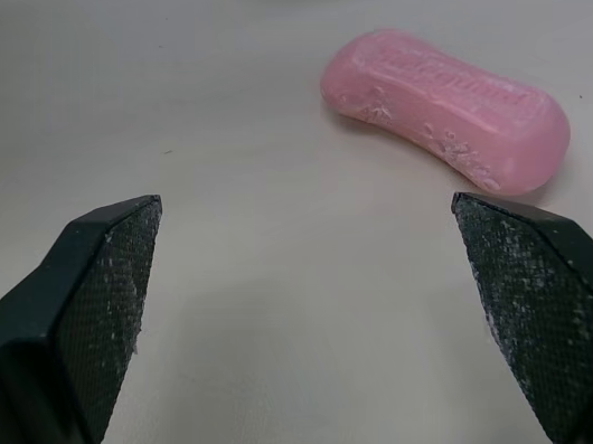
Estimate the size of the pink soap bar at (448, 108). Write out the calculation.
Real size ≈ 8.5 cm
Opposite edges: (338, 53), (559, 163)
Size in pixels = √((559 − 338)² + (163 − 53)²) = 247 px
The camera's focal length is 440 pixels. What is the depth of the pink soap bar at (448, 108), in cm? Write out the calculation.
Depth = focal length × real size / size in pixels = 440 × 8.5 / 247 = 15.1 cm
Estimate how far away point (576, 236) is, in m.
0.071
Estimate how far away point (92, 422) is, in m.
0.066
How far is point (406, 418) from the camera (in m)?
0.108
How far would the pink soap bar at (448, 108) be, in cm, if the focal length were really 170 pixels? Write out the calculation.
Depth = focal length × real size / size in pixels = 170 × 8.5 / 247 = 5.9 cm
